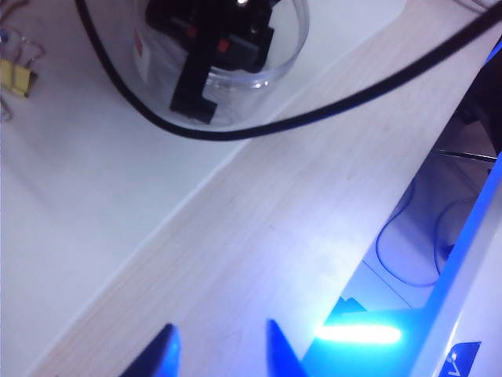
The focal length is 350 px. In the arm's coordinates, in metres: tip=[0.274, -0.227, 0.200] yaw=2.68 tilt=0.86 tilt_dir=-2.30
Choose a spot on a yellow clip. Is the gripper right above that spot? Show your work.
Yellow clip: at (18, 78)
Where the gripper would land: (167, 313)
Error right in the image ~ -0.103 m
Error up in the image ~ 0.128 m
Image right, in the arm's axes = (cos(yaw), sin(yaw)) = (cos(2.68), sin(2.68)) = (-0.895, 0.445)
Image up, in the arm's axes = (-sin(yaw), cos(yaw)) = (-0.445, -0.895)
Move = error right * image right + error up * image up = -0.103 * (-0.895, 0.445) + 0.128 * (-0.445, -0.895) = (0.035, -0.160) m
Target = tip + move = (0.274, -0.227) + (0.035, -0.160) = (0.309, -0.387) m
Distance to move = sqrt(0.035**2 + (-0.160)**2) = 0.164 m
Lined up (within 0.02 m)? 0.164 >= 0.02, so no
